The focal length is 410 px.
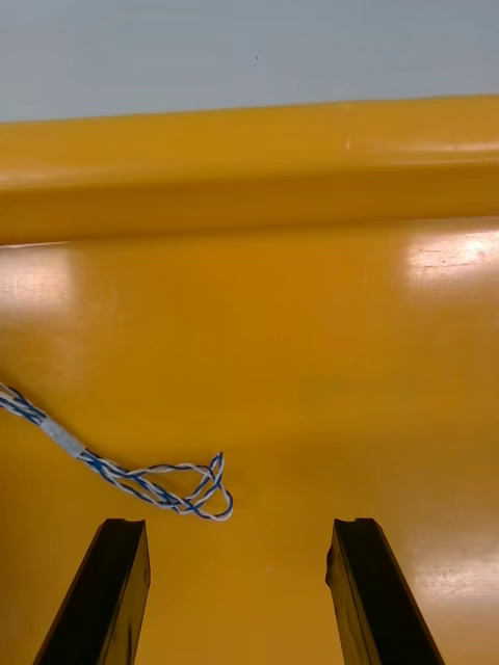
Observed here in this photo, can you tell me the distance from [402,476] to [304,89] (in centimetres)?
16.1

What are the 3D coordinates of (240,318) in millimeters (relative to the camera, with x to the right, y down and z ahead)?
(0, -5, 164)

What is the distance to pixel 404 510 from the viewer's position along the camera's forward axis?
0.174m

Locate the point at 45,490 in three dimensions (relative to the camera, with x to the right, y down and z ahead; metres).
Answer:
(-0.083, 0.067, 0.173)

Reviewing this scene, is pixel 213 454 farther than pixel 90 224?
Yes

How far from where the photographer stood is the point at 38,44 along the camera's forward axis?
0.153 metres

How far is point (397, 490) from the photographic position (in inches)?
6.82

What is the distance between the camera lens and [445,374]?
0.548 ft

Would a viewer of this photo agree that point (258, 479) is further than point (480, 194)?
Yes

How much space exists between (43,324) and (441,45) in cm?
18.9

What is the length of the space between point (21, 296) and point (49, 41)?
0.098 m

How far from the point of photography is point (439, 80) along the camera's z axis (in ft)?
0.513

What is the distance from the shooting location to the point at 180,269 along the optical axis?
16.1 centimetres

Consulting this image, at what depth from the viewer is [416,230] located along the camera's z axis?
16.0 cm

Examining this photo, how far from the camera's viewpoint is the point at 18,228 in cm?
14.5

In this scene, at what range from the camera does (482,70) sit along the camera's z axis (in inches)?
6.15

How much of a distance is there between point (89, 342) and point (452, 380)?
0.148 meters

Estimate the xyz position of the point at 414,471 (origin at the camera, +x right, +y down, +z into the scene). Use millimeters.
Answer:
(73, 59, 172)

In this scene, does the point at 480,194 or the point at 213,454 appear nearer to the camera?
the point at 480,194

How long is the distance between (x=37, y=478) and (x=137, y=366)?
0.065m

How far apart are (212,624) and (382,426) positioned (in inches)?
4.57
